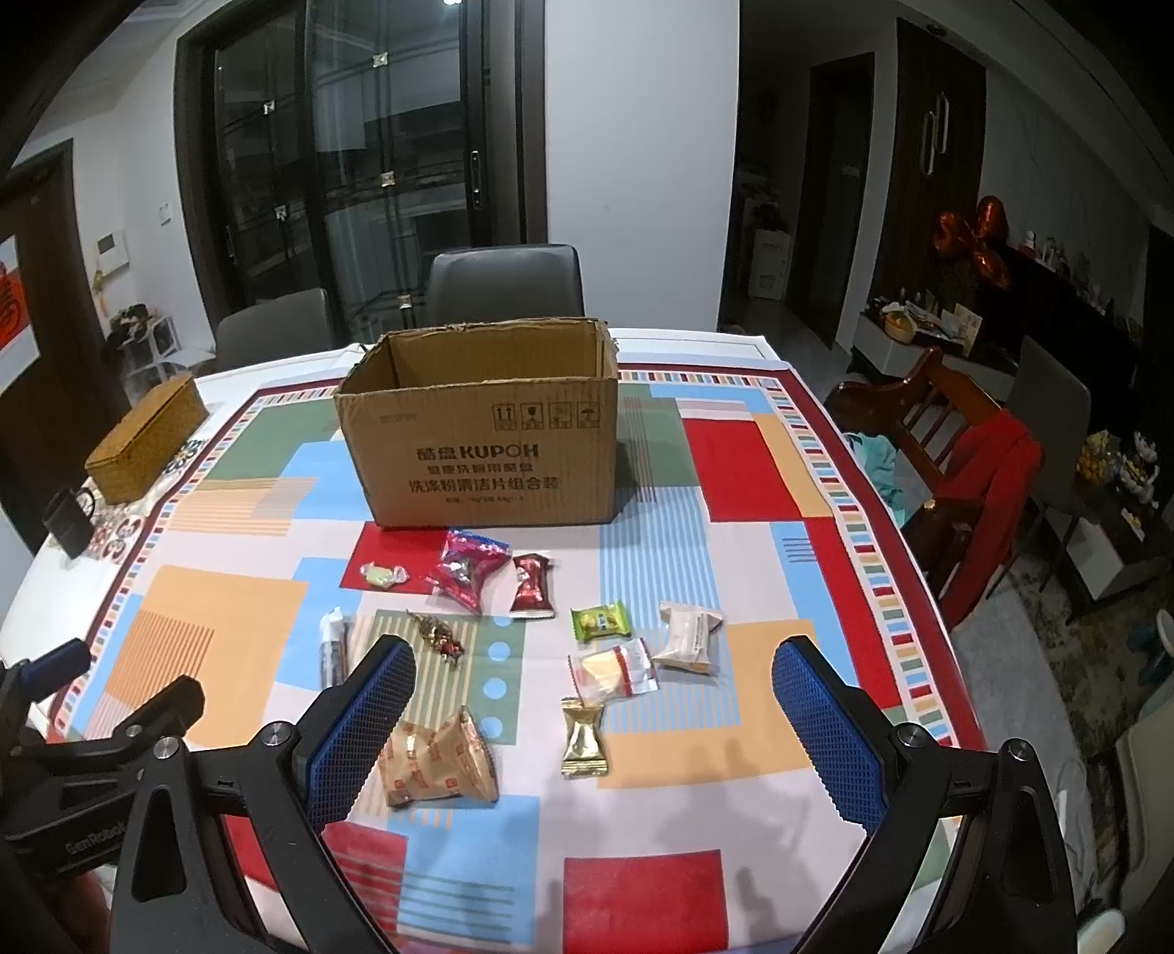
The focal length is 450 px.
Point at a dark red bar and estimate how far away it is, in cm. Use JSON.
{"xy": [531, 583], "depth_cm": 35.3}
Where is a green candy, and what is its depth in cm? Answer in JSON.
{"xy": [382, 575], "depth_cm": 36.5}
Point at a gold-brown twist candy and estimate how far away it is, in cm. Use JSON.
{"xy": [439, 635], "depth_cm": 32.0}
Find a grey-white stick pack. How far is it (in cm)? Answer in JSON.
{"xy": [332, 646], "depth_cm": 30.5}
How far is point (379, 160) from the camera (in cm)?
111.3
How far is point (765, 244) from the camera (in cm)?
286.4
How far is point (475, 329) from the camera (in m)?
0.425
